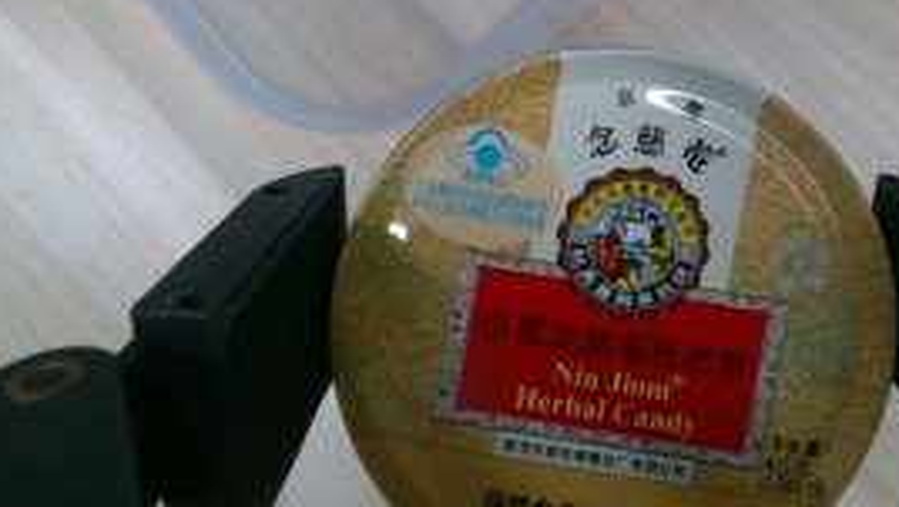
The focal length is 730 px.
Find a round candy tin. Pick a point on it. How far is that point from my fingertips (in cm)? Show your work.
Where the fingertips would meet: at (589, 200), depth ~ 11.2 cm
Round candy tin: at (615, 310), depth ~ 8.1 cm
Ahead = object depth - fingertip depth = 8.1 - 11.2 = -3.1 cm
Right of the fingertips ~ 0.0 cm
Down from the fingertips ~ 1.0 cm
Total distance = sqrt(ahead**2 + right**2 + down**2) = sqrt((-3.1)**2 + 0.0**2 + 1.0**2) = 3.3 cm
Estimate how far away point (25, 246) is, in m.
0.24
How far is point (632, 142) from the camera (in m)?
0.08
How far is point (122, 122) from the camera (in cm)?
23.9
